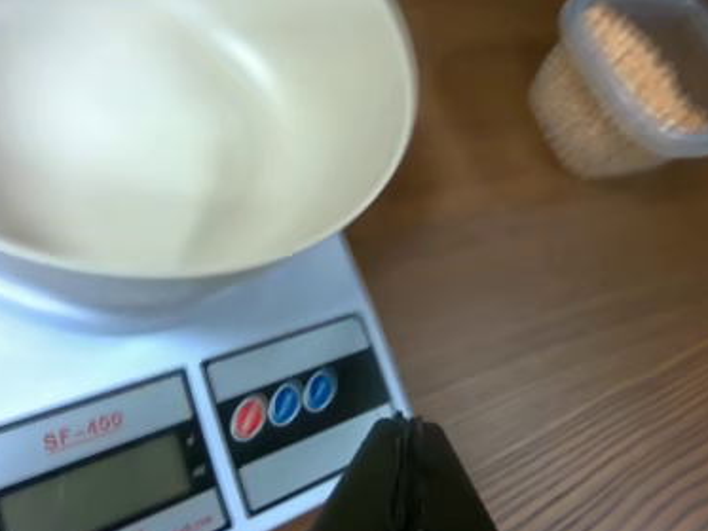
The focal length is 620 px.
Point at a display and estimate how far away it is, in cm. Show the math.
Pixel: (95, 495)
Edges: (82, 467), (105, 527)
Span in pixels = √((105 - 82)² + (527 - 467)²) = 64 px
Physical span ≈ 1.9 cm
Distance = focal length × physical span / span in pixels = 620 × 1.9 / 64 = 18.4 cm
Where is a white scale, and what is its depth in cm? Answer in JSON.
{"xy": [130, 448], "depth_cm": 19.5}
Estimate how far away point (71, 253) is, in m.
0.196
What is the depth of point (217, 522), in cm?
20.1
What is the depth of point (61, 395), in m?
0.190
